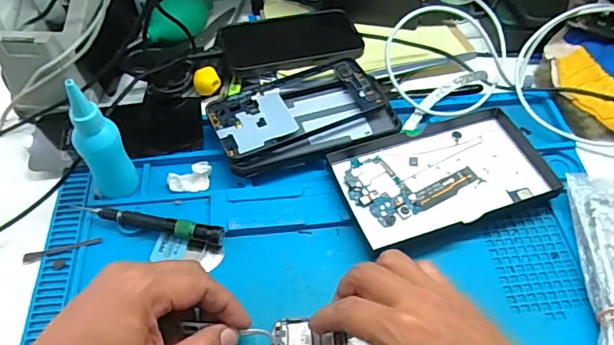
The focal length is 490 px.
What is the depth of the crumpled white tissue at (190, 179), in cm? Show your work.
Edges: (166, 180), (211, 173)
Real span parallel to the image plane ≈ 4.1 cm
Span in pixels = √((211 − 166)² + (180 − 173)²) = 46 px
Depth = focal length × real span ÷ span in pixels = 490 × 4.1 ÷ 46 = 43.7 cm
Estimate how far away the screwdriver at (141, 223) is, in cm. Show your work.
Edges: (73, 207), (224, 236)
Real span parallel to the image plane ≈ 12.7 cm
Span in pixels = √((224 − 73)² + (236 − 207)²) = 154 px
Depth = focal length × real span ÷ span in pixels = 490 × 12.7 ÷ 154 = 40.4 cm
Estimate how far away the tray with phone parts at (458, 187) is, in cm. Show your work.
Edges: (347, 205), (535, 149)
Real span parallel to the image plane ≈ 17.3 cm
Span in pixels = √((535 − 347)² + (205 − 149)²) = 196 px
Depth = focal length × real span ÷ span in pixels = 490 × 17.3 ÷ 196 = 43.2 cm
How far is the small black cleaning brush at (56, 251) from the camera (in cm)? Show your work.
Edges: (22, 259), (102, 241)
Real span parallel to the image plane ≈ 6.7 cm
Span in pixels = √((102 − 22)² + (259 − 241)²) = 82 px
Depth = focal length × real span ÷ span in pixels = 490 × 6.7 ÷ 82 = 40.0 cm
